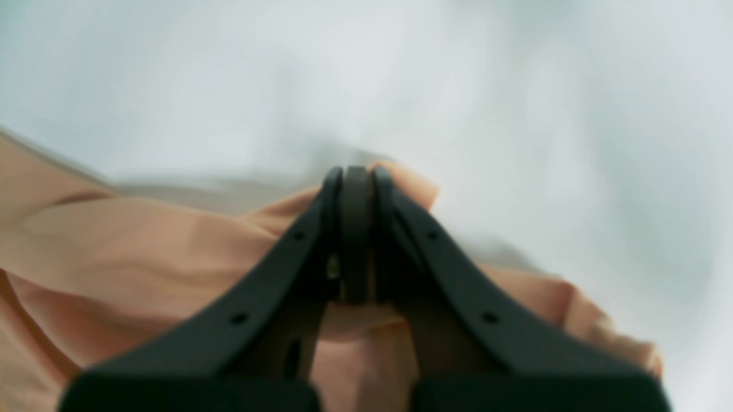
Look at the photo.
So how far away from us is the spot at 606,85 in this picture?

116 millimeters

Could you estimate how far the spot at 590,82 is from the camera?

118 millimeters

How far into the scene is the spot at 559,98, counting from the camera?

121 millimeters

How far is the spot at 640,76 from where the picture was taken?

113 millimeters

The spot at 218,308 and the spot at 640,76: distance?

154 millimeters

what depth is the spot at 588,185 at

116 millimeters

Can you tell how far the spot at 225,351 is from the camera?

50 millimeters

